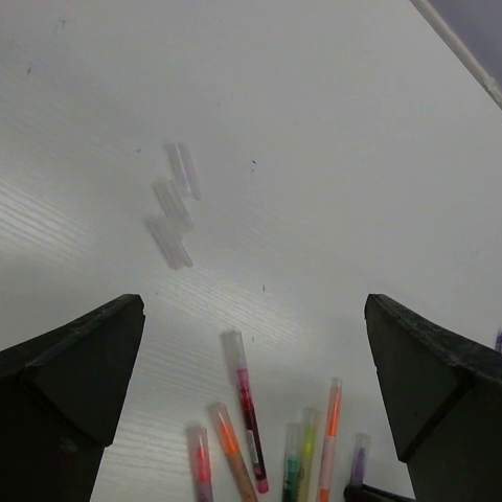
the pens at [246, 418] depth from viewpoint:
33.5 cm
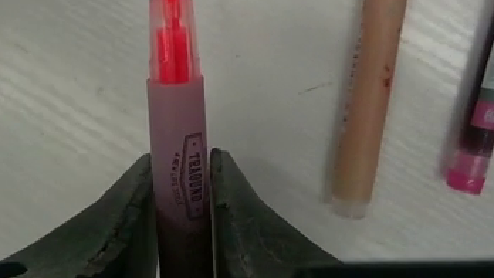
the red pen at [178, 132] depth from viewpoint:
11.0 cm
